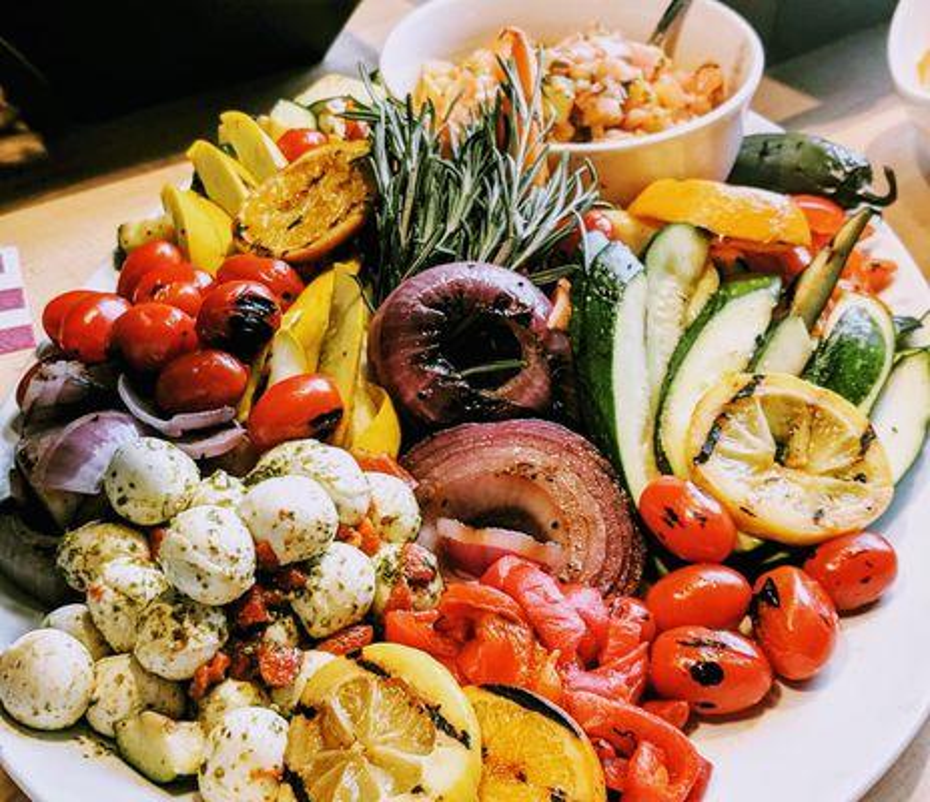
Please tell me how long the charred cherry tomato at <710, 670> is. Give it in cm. Somewhere around 3.8 centimetres.
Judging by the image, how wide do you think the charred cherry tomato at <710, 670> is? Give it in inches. It's about 1.0 inches across.
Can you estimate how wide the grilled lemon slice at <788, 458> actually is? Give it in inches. Around 2.8 inches across.
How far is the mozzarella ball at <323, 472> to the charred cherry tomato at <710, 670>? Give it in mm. ~138 millimetres
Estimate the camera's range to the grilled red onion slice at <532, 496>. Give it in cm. Looks like 57.4 centimetres.
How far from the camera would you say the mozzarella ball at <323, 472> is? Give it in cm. Looks like 54.1 centimetres.
